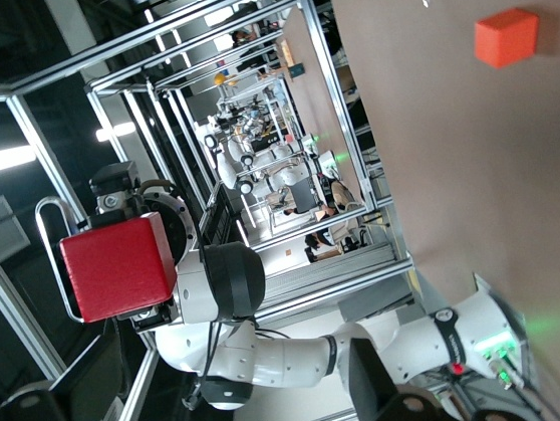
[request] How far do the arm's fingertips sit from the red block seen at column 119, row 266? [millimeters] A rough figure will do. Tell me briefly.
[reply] roughly 151 mm
